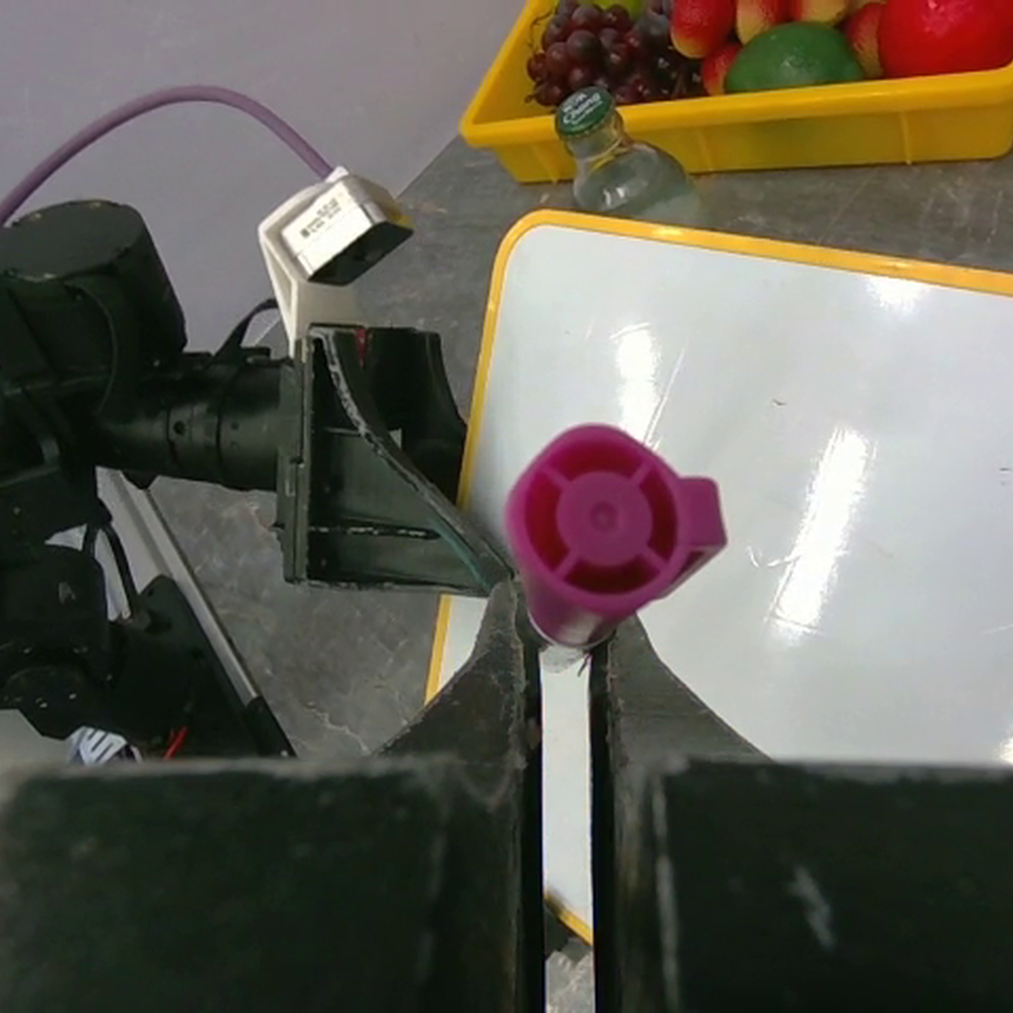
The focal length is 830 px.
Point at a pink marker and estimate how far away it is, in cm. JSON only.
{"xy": [610, 528], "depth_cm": 6.5}
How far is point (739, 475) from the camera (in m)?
0.268
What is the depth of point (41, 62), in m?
0.563
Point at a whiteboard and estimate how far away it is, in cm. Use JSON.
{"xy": [990, 475], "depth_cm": 22.2}
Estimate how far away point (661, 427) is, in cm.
28.4
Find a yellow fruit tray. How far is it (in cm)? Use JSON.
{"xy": [948, 117], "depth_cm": 43.0}
